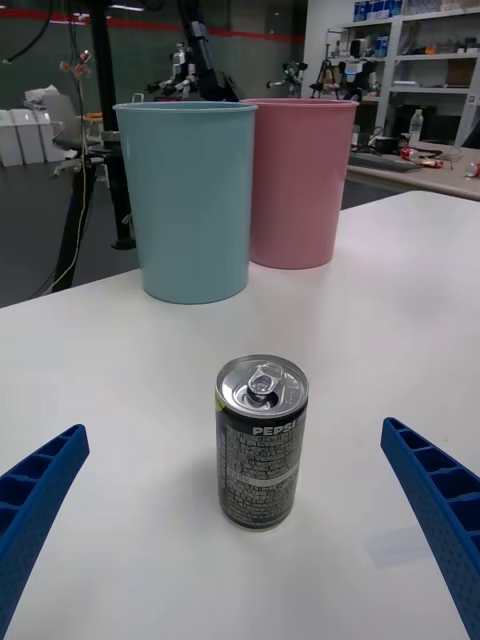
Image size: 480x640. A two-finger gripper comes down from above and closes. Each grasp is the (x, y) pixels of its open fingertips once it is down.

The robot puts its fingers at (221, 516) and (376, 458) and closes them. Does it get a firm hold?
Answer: No

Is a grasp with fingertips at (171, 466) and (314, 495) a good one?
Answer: No

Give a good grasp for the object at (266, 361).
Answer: [[198, 416], [323, 424]]

